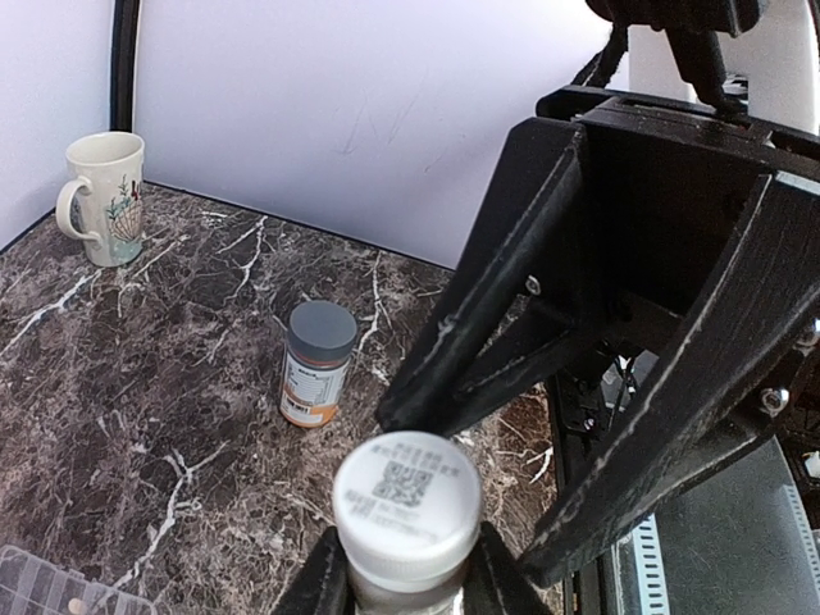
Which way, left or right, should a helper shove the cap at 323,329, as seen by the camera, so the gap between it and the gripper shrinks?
Right.

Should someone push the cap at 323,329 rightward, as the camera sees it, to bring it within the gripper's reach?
Yes.

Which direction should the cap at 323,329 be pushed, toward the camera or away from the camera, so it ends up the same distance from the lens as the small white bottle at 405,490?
Toward the camera.

